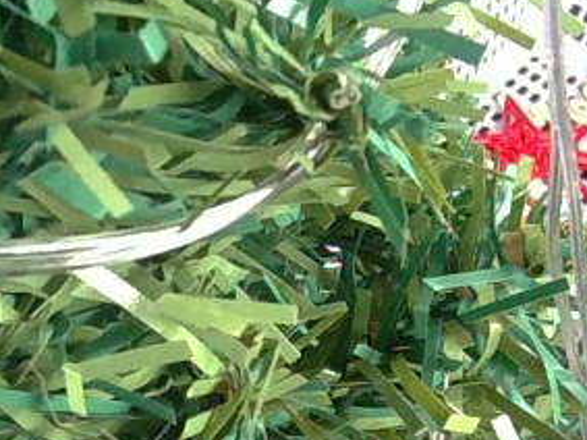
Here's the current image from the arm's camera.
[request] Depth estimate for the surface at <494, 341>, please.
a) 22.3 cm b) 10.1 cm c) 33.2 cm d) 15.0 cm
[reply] b
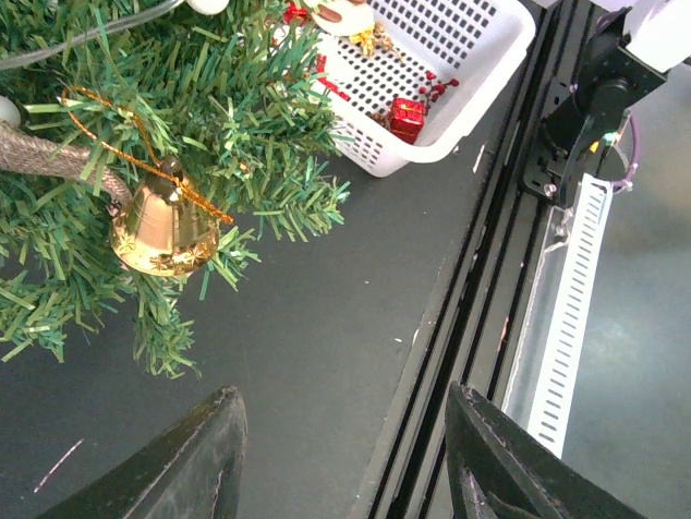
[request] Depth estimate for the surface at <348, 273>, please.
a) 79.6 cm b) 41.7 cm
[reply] b
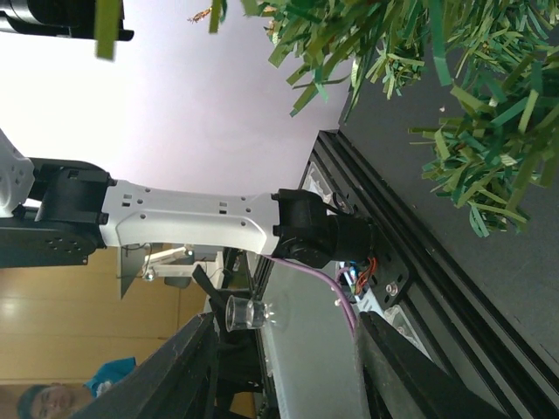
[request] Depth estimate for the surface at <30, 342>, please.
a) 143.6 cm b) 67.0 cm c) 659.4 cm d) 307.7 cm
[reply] d
